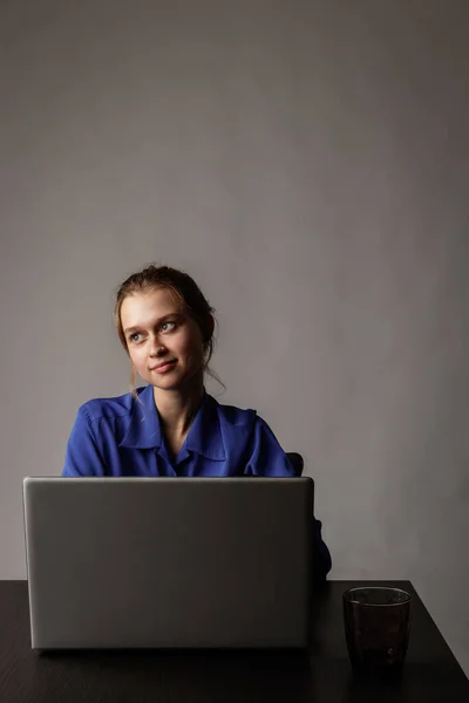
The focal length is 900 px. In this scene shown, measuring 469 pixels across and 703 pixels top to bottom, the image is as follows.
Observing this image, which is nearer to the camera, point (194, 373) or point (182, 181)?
point (194, 373)

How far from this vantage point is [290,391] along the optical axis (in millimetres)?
3184

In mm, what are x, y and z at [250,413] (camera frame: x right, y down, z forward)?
(35, 137, 1999)

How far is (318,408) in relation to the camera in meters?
3.18

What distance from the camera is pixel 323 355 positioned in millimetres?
3166

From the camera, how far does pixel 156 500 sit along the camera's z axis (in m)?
1.17

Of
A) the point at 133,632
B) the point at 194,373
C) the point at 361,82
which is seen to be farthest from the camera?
the point at 361,82

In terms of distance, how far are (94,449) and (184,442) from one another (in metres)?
0.19

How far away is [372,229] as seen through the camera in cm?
316

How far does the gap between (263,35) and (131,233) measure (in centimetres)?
84

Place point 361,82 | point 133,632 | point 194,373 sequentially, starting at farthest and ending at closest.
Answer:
point 361,82, point 194,373, point 133,632

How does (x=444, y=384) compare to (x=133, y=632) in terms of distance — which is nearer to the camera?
(x=133, y=632)

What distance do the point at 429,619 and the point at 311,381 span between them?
179cm

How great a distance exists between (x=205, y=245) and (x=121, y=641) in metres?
2.14

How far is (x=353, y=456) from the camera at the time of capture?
3.18 m

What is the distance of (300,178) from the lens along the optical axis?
10.4ft

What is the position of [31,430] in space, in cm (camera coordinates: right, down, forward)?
(-73, 29, 323)

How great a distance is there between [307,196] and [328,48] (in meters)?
0.52

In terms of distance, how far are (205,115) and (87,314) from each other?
2.71 feet

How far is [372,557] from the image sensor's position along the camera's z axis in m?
3.20

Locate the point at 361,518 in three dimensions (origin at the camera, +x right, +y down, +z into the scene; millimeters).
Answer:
(454, 596, 3203)

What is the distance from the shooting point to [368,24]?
3150mm

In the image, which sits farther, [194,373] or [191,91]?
[191,91]
